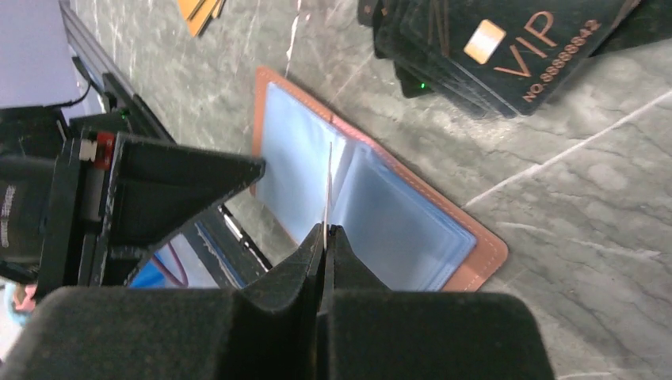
The horizontal offset in the image from the tool tip to the dark glossy card at (517, 43) is 5.8 cm right.
In this image, the depth of the dark glossy card at (517, 43) is roughly 10.1 cm.
